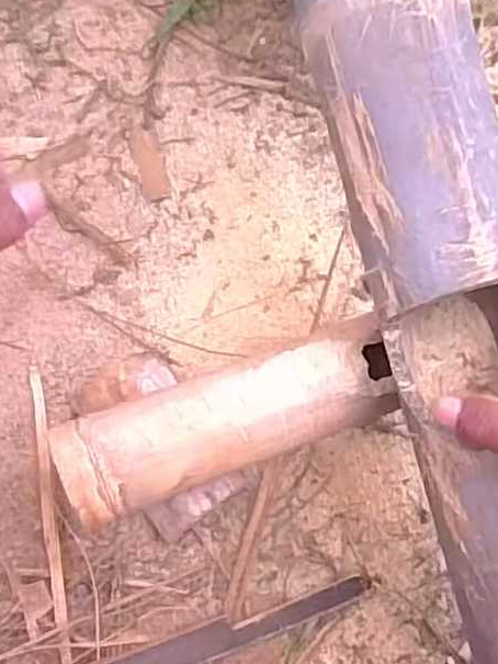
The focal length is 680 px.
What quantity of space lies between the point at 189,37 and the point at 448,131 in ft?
1.186

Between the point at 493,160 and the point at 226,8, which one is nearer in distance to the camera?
the point at 493,160

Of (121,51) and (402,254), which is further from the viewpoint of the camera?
(121,51)

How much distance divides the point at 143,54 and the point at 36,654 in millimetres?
524

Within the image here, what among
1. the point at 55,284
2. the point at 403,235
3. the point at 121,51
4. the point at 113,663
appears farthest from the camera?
the point at 121,51

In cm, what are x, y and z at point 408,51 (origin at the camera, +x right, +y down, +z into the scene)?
(8.6, -15.0, 39.4)

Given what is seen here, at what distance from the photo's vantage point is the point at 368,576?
19.58 inches

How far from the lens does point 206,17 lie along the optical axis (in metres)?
0.675

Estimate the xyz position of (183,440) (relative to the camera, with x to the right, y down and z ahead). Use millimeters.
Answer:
(-40, 68, 416)

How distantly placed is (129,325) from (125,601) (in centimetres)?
22.1

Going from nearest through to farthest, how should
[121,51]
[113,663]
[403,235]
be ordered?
[403,235], [113,663], [121,51]

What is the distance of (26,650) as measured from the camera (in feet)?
1.565

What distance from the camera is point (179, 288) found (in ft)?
1.909

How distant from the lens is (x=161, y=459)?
0.411 m

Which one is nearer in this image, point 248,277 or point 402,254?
point 402,254

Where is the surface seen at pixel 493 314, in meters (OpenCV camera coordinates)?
(0.156, -0.010, 0.443)

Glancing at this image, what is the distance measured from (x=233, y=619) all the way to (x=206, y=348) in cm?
21.4

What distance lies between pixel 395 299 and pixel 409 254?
26mm

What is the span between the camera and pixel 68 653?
1.571 ft

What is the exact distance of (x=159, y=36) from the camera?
666mm

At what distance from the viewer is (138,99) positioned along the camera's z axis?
0.644 metres

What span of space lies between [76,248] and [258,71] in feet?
0.775

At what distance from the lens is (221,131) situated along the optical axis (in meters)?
0.637
